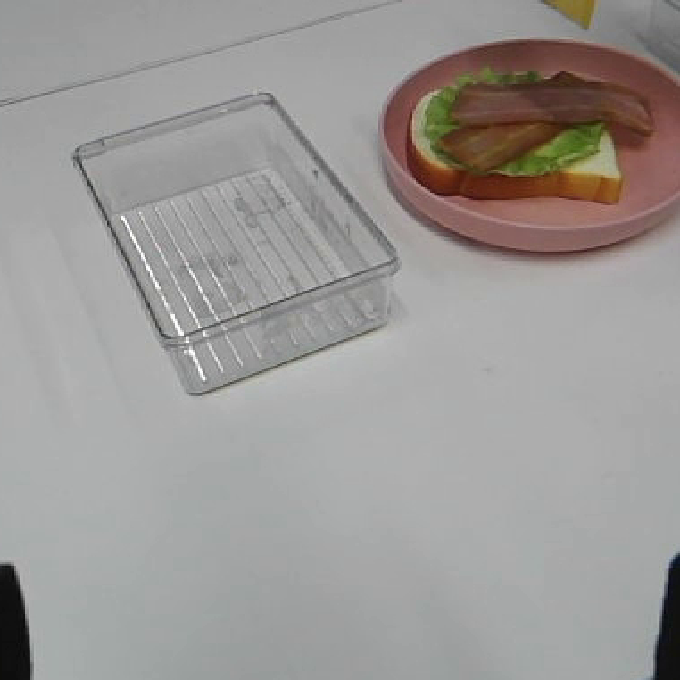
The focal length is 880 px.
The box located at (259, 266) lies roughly 43.4 cm from the fingertips.
